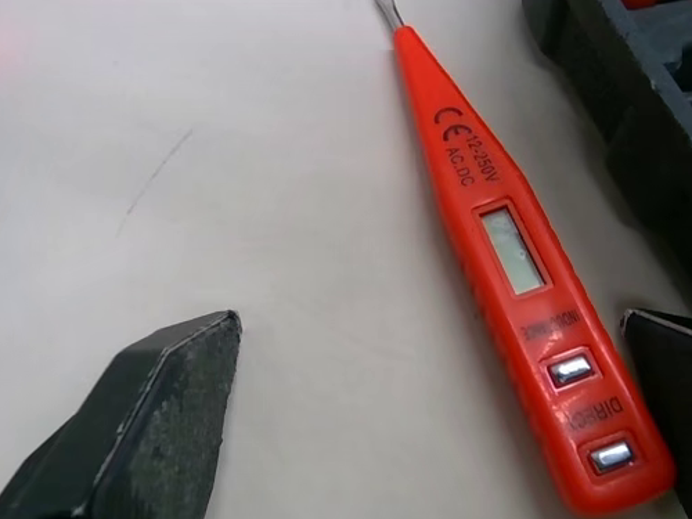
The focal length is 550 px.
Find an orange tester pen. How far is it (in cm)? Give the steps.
Position in the image: (518, 256)
Edges: (463, 267), (548, 225)
Span in pixels = √((548 − 463)² + (267 − 225)²) = 95 px
Actual span ≈ 1.7 cm
Depth = focal length × actual span ÷ span in pixels = 550 × 1.7 ÷ 95 = 9.8 cm
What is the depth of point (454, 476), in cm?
9.4
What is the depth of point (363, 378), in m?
0.10
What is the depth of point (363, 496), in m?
0.09
